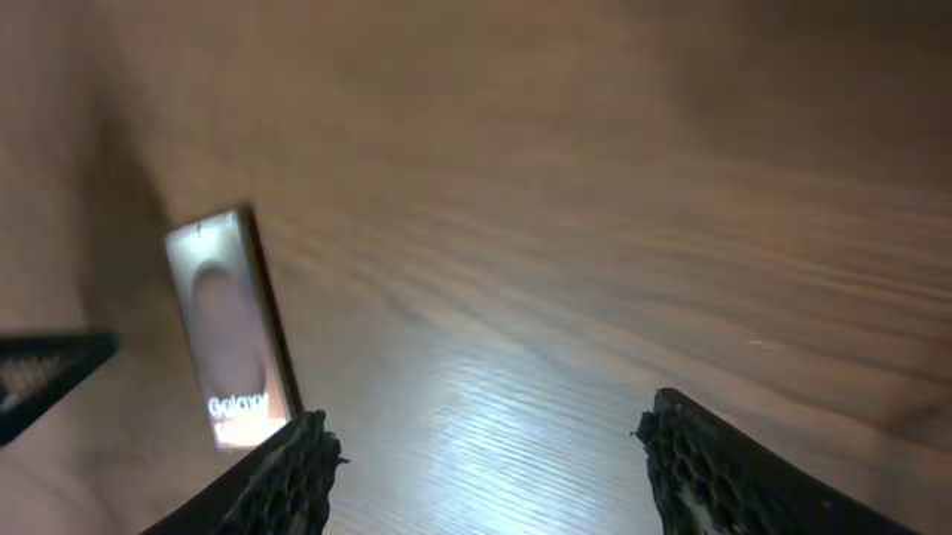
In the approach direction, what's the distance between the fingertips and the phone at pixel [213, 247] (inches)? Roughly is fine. Something like 9in.
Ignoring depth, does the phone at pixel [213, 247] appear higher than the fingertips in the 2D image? Yes.
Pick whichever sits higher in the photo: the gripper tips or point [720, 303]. In the photo, point [720, 303] appears higher than the gripper tips.
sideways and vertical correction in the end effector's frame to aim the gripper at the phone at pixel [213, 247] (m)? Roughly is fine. It's 0.18m to the left and 0.06m down.
